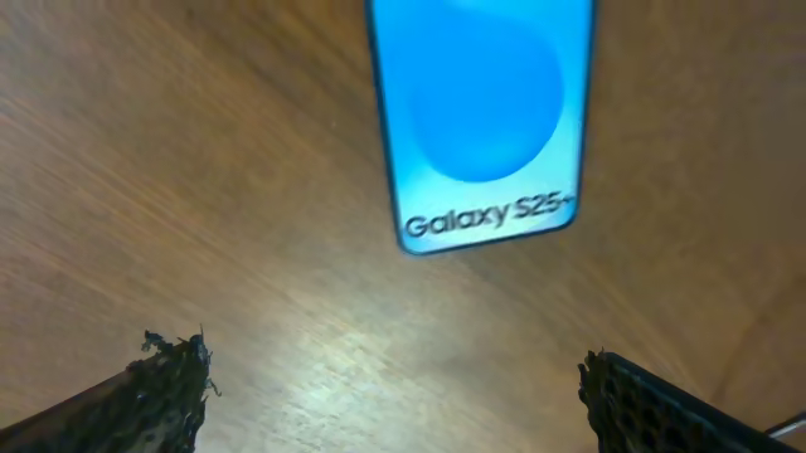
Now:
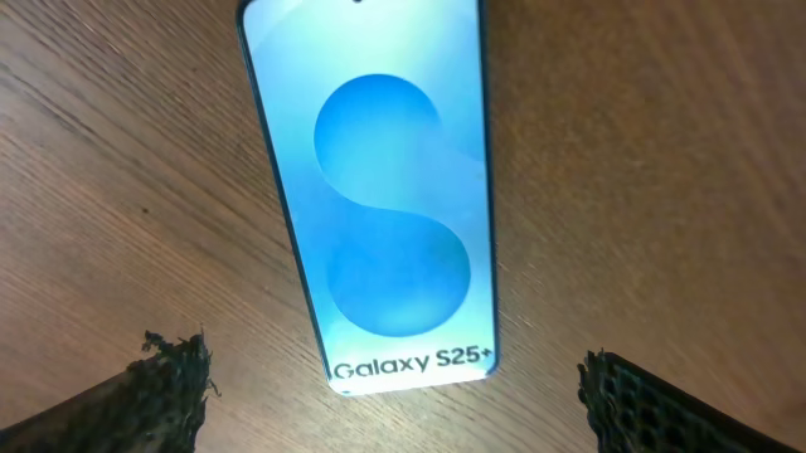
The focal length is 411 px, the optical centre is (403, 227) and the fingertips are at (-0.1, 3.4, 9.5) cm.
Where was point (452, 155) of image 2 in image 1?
out of view
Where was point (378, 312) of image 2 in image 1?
[460, 152]
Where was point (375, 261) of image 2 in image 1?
[463, 87]
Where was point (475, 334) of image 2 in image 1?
[558, 177]
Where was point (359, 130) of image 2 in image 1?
out of view
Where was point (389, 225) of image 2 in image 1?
[485, 38]
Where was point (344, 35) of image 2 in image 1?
out of view
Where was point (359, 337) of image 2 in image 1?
[436, 186]
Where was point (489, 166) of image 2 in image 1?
out of view
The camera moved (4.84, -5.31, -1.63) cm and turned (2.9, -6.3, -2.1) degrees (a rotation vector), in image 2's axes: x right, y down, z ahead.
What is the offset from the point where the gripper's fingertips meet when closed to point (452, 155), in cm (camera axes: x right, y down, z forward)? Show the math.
Same point in image 1: out of view, so can't triangulate
Estimated depth ~ 14.2 cm
Right of the camera = (x - centre x) * depth / focal length = (452 - 403) * 14.2 / 411 = 1.7 cm
Down from the camera = (y - centre y) * depth / focal length = (155 - 227) * 14.2 / 411 = -2.5 cm
From the fingertips = (right, down, depth) - fingertips = (1.7, -2.5, 14.2) - (-0.1, 3.4, 9.5) = (1.8, -5.9, 4.7) cm
Between the fingers? no
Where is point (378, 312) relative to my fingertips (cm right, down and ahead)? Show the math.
Same point in image 1: (460, 152)
Lens distortion: small
With the camera's turn undone = (460, 152) rotated by (-2.9, 6.3, 2.1) degrees = (509, 175)
Parallax in y = 175 - 312 = -137 px
Pixels from centre = 175 - 227 = -52 px
Depth = (focal length * move down - pixels from centre * move ahead) / parallax = (411 * (-5.31) - (-52) * (-1.63)) / (-137) = (-2182.41 - 84.76) / (-137) = -2267.17 / (-137) = 16.5 cm
Right of the camera = (x - centre x) * depth / focal length = (378 - 403) * 16.5 / 411 = -1.0 cm
Down from the camera = (y - centre y) * depth / focal length = (312 - 227) * 16.5 / 411 = 3.4 cm
From the fingertips = (right, down, depth) - fingertips = (-1.0, 3.4, 16.5) - (-0.1, 3.4, 9.5) = (-0.9, 0.0, 7.0) cm
Between the fingers? no
